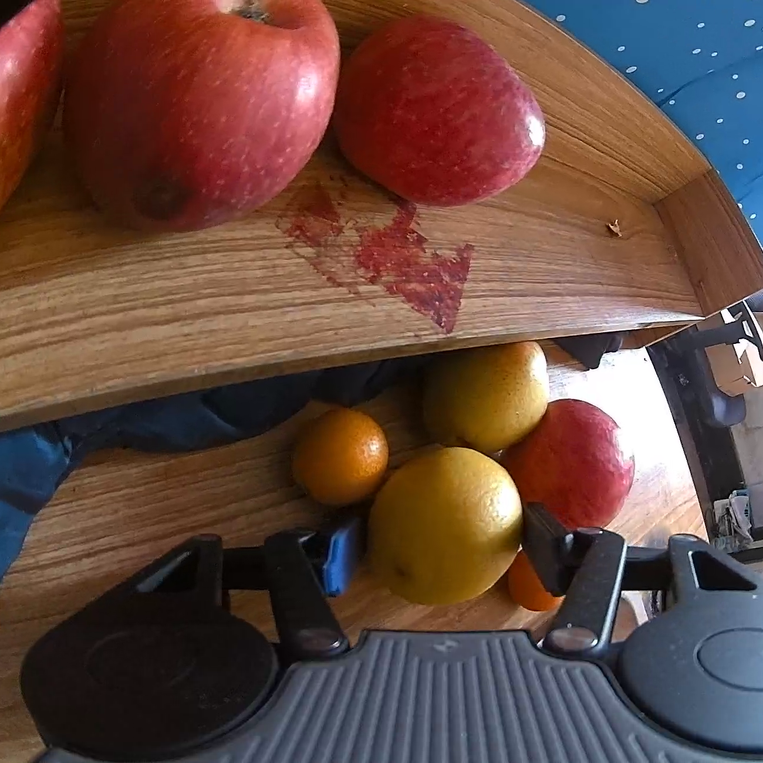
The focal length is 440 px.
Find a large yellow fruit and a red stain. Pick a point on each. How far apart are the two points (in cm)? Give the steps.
Large yellow fruit: at (444, 526), depth ≈ 11.9 cm
Red stain: at (391, 258), depth ≈ 12.5 cm
Offset in the image plane ≈ 8.0 cm
Depth offset = 12.5 - 11.9 = 0.6 cm
Straight-line distance = √(offset in the image plane² + depth offset²) = √(8.0² + 0.6²) = 8.0 cm
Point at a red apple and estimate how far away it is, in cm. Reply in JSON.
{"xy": [437, 120], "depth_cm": 9.6}
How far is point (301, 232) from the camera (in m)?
0.108
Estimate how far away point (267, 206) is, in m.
0.103
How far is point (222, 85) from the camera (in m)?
0.053
